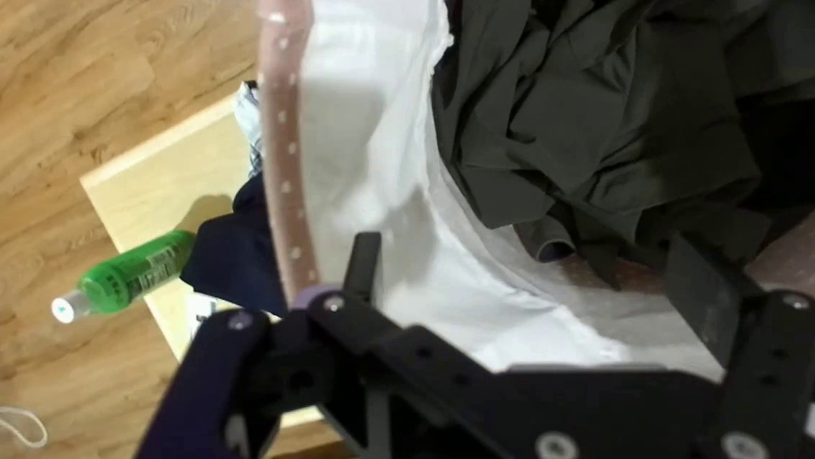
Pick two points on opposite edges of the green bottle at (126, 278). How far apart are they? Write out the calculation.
Real span ≈ 6.1 cm
Edge pixels: (114, 256), (137, 299)
Apparent span = √((137 - 114)² + (299 - 256)²) = 49 px
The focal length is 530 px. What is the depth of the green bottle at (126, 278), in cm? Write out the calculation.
Distance = focal length × real span / apparent span = 530 × 6.1 / 49 = 66.0 cm
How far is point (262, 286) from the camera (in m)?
0.601
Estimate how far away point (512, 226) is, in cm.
50.2
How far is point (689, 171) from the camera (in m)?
0.406
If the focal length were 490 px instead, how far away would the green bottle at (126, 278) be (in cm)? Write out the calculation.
Distance = focal length × real span / apparent span = 490 × 6.1 / 49 = 61.0 cm
